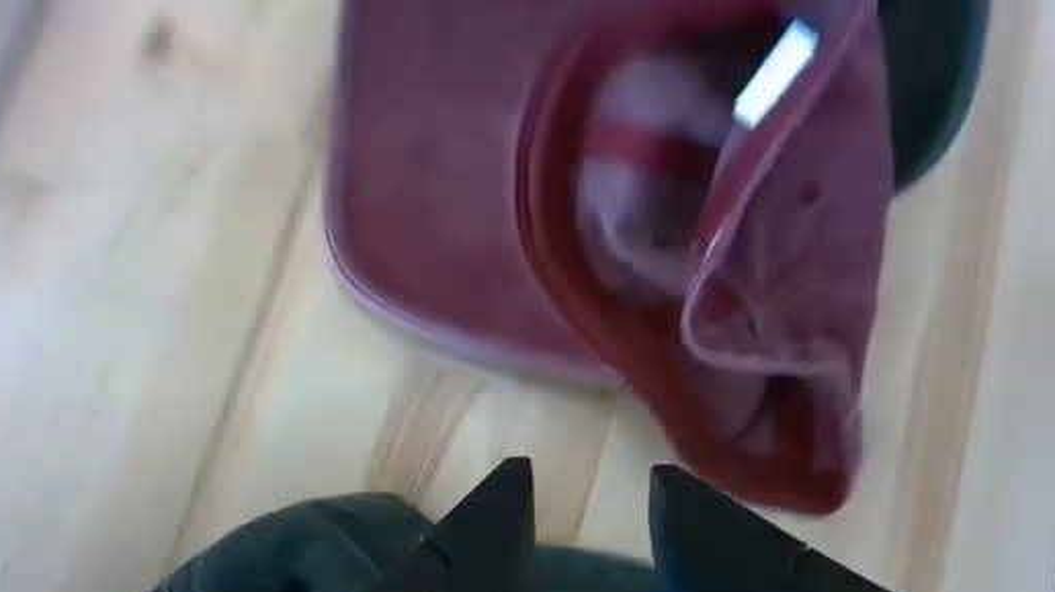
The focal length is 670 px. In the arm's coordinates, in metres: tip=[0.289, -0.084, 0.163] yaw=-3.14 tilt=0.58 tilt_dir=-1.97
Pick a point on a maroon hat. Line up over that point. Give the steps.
Maroon hat: at (613, 171)
Going straight down, the gripper lands at: (467, 495)
Offset right in the image ≈ 0.049 m
Offset up in the image ≈ 0.122 m
Image right, in the arm's axes = (cos(yaw), sin(yaw)) = (cos(-3.14), sin(-3.14)) = (-1.000, -0.002)
Image up, in the arm's axes = (-sin(yaw), cos(yaw)) = (0.002, -1.000)
Move = offset right · image right + offset up · image up = 0.049 · (-1.000, -0.002) + 0.122 · (0.002, -1.000) = (-0.049, -0.122) m
New position = tip + move = (0.289, -0.084) + (-0.049, -0.122) = (0.240, -0.206) m
Length of the move = √((-0.049)² + (-0.122)²) = 0.131 m
Lined up to begin with (within 0.02 m)? 0.131 ≥ 0.02, so no
